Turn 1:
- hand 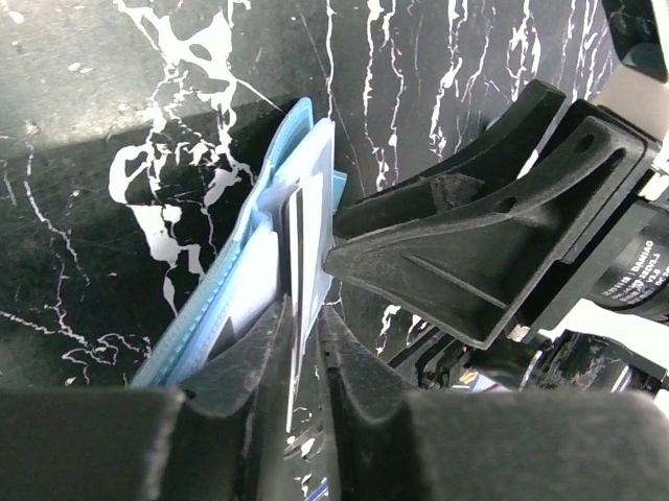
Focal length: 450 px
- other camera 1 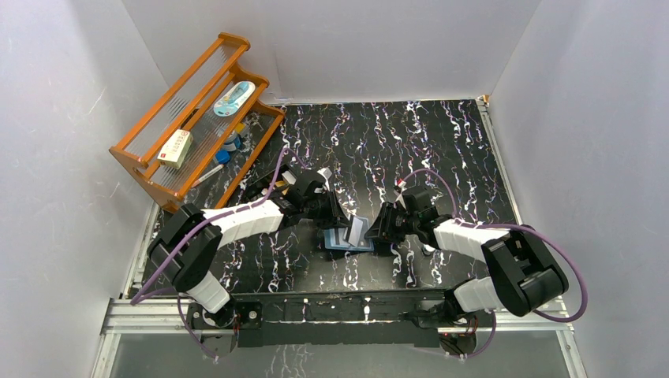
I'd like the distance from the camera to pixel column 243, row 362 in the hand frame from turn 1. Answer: 3.5 inches
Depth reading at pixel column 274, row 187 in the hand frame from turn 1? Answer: 5.6 inches
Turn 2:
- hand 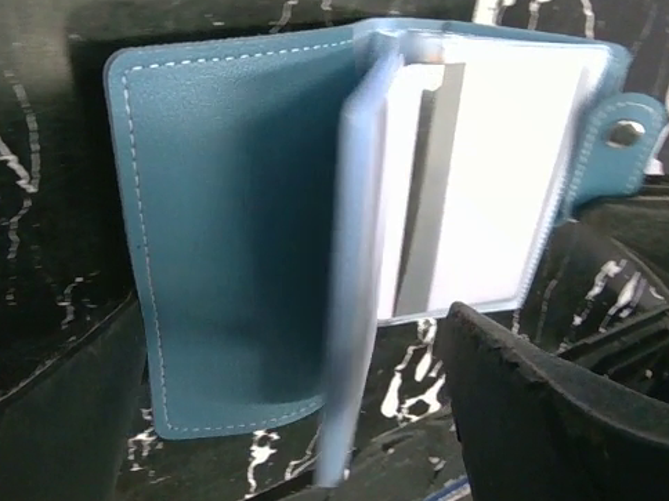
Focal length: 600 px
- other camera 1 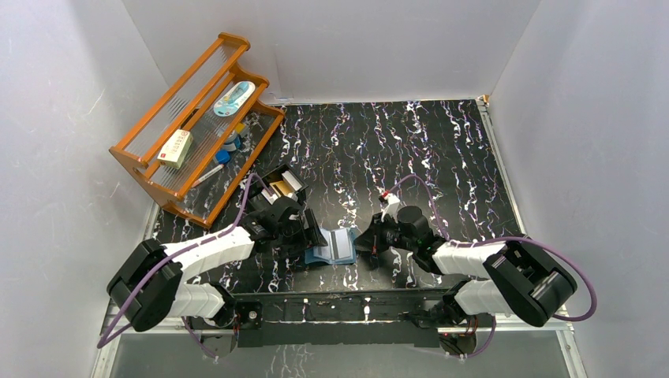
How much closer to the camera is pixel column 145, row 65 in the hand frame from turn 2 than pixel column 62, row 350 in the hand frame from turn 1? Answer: 1.7 inches
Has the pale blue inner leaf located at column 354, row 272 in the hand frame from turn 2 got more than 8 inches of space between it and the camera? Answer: no
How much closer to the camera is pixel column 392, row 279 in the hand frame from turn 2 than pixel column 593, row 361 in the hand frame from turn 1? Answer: 7.7 inches
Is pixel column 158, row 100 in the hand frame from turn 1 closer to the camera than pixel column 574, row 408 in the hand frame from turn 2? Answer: no
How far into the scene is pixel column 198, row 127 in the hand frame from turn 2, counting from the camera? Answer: 4.9 inches
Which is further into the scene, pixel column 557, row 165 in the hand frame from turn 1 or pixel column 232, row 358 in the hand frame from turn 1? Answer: pixel column 557, row 165 in the hand frame from turn 1
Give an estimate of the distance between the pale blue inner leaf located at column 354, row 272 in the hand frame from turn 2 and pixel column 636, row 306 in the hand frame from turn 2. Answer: 12.0 inches
